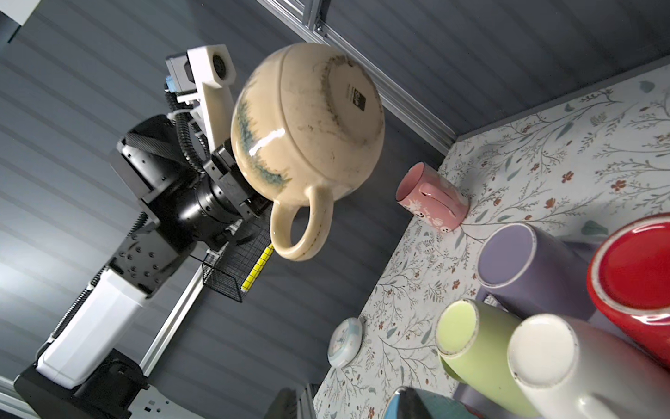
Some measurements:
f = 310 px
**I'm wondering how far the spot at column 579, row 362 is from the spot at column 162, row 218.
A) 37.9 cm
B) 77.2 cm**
A

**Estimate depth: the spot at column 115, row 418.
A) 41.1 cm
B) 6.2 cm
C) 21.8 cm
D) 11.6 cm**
A

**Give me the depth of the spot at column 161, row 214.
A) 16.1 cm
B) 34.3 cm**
B

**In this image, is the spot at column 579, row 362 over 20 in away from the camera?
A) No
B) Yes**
A

